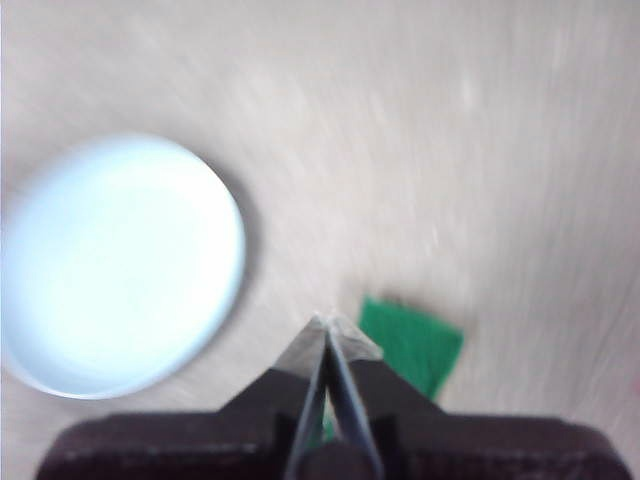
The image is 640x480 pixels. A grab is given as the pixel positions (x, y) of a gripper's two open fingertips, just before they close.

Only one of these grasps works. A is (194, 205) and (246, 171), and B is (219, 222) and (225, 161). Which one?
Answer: A

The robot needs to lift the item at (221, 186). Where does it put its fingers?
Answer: [[206, 201], [238, 181]]

